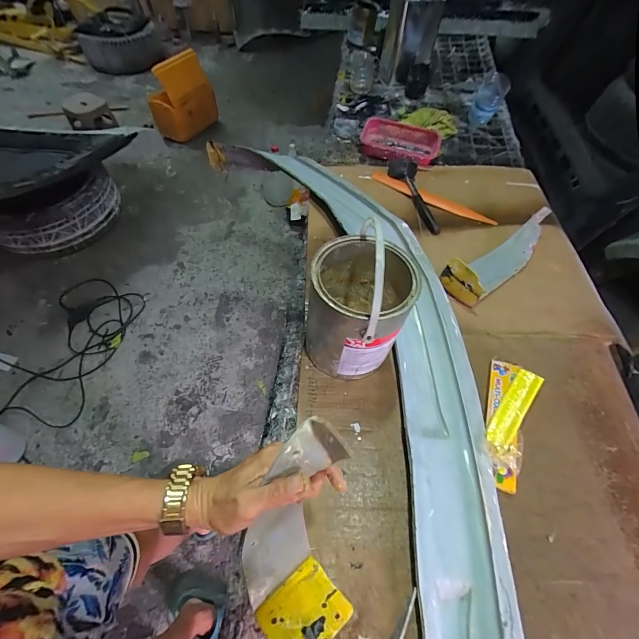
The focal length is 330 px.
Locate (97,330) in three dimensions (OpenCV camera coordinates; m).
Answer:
(-0.986, 0.048, 1.480)

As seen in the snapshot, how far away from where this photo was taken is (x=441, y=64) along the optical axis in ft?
4.81

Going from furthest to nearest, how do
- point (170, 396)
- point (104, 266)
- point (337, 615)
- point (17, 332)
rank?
1. point (104, 266)
2. point (17, 332)
3. point (170, 396)
4. point (337, 615)

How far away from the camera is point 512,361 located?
2.091ft

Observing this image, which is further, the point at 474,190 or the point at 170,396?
the point at 170,396

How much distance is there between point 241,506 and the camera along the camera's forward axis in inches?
10.48

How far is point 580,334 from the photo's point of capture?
0.68 meters

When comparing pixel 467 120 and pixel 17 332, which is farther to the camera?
pixel 17 332

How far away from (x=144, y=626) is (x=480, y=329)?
1.24 meters

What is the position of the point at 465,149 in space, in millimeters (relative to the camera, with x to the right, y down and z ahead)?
(474, -551, 1083)

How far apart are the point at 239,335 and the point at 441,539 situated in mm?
1181

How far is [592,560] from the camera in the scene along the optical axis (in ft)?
1.51

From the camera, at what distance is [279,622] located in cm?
39.0

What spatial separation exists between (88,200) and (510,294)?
1.83 m

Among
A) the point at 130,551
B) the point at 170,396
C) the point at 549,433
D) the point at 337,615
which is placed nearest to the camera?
the point at 337,615

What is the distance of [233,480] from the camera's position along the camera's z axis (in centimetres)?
29.7

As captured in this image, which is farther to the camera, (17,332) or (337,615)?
(17,332)

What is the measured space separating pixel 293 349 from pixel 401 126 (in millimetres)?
852

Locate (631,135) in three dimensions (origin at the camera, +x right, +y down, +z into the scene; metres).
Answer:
(1.462, -0.865, 1.563)

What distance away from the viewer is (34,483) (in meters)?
0.27

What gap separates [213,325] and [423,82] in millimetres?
1243

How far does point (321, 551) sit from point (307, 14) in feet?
6.90

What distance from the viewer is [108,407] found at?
1300mm
